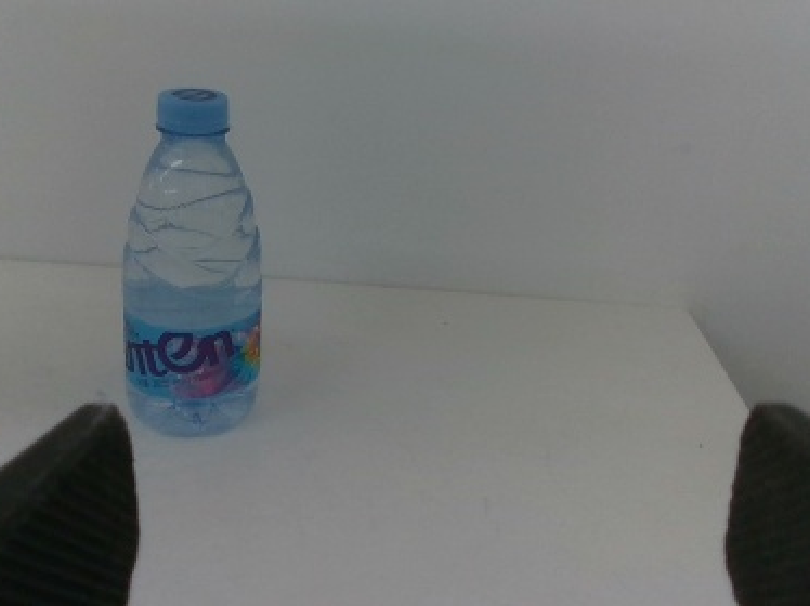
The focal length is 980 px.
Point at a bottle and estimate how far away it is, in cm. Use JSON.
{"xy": [193, 282], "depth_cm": 44.7}
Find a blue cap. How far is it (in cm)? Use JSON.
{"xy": [193, 109], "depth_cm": 43.3}
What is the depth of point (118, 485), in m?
0.110
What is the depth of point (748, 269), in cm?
65.4
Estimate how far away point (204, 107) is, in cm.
43.4
